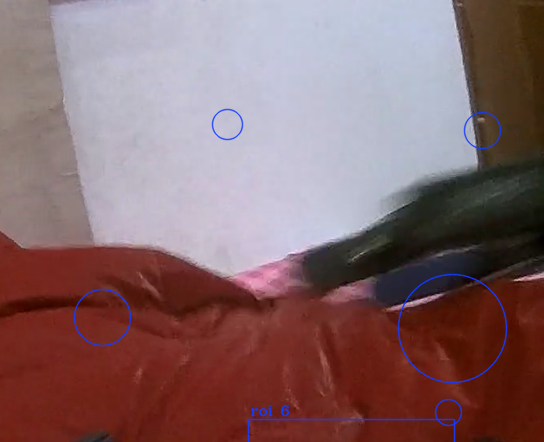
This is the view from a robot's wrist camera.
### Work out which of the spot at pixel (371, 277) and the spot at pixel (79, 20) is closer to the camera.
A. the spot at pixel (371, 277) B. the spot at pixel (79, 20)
A

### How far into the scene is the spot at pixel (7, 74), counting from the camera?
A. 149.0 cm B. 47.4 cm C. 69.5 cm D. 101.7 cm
B

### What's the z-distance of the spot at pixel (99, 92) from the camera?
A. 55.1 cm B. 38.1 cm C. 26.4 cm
A

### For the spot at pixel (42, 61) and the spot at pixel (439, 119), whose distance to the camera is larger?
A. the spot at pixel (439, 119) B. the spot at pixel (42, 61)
A

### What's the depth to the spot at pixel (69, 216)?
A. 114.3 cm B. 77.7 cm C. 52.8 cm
C

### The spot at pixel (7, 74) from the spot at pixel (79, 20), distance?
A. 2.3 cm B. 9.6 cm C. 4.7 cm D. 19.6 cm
B

